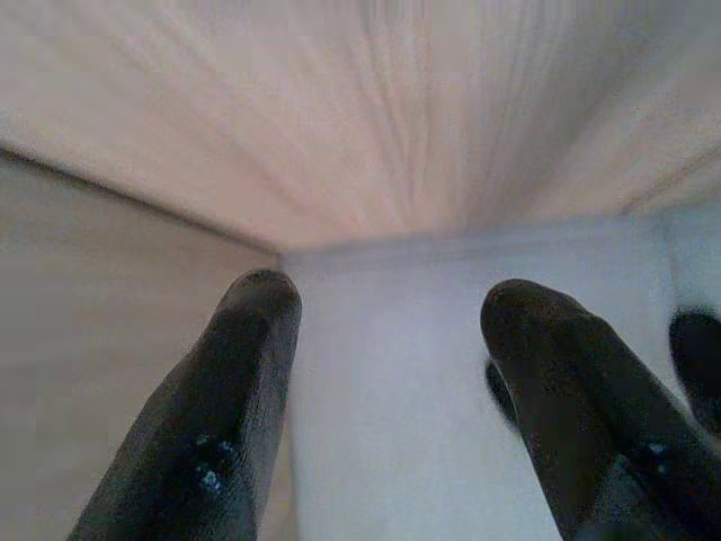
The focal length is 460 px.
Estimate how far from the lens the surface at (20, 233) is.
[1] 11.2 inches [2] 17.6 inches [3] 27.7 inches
1
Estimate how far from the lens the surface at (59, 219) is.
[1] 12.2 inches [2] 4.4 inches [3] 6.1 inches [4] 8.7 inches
1
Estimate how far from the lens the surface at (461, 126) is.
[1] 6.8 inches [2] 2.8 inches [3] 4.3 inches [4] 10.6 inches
4
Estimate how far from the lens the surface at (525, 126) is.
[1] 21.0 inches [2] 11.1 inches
2
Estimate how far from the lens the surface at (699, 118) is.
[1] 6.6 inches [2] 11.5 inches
2
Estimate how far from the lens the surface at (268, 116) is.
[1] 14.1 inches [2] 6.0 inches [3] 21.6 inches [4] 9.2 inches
4
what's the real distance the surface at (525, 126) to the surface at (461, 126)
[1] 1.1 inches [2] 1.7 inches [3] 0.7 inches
2
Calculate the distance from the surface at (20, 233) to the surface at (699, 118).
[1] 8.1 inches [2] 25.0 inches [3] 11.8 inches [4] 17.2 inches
4
